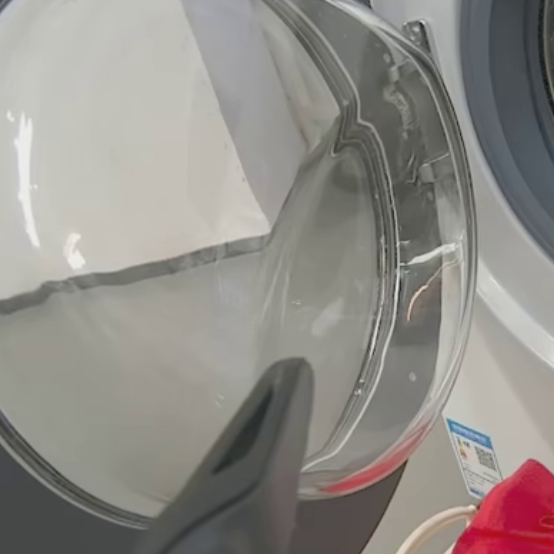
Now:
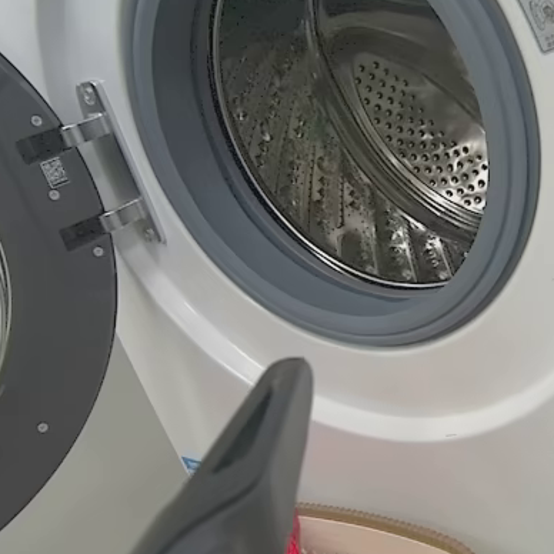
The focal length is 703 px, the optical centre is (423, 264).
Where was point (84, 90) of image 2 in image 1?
[411, 30]
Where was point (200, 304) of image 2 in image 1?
[495, 263]
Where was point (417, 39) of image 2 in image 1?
out of view
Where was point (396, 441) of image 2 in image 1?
out of view
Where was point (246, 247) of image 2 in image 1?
out of view
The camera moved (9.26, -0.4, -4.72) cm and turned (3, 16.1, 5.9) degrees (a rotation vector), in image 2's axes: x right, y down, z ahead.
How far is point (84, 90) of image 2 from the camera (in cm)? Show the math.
Match in image 1: (411, 30)
Lens distortion: small
Corrected for the turn = (411, 30) rotated by (-3, -16.1, -5.9) degrees = (186, 73)
Shift in x = 186 − 84 = 102 px
Pixels from centre = 186 − 423 = -237 px
Depth = (focal length × move right − pixels from centre × move ahead) / shift = (703 × 9.26 − (-237) × (-4.72)) / 102 = (6509.78 − 1118.64) / 102 = 5391.14 / 102 = 52.9 cm
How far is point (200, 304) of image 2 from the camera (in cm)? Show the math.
Match in image 1: (495, 263)
Lens distortion: small
Corrected for the turn = (495, 263) rotated by (-3, -16.1, -5.9) degrees = (298, 303)
Shift in x = 298 − 200 = 98 px
Pixels from centre = 298 − 423 = -125 px
Depth = (focal length × move right − pixels from centre × move ahead) / shift = (703 × 9.26 − (-125) × (-4.72)) / 98 = (6509.78 − 590) / 98 = 5919.78 / 98 = 60.4 cm
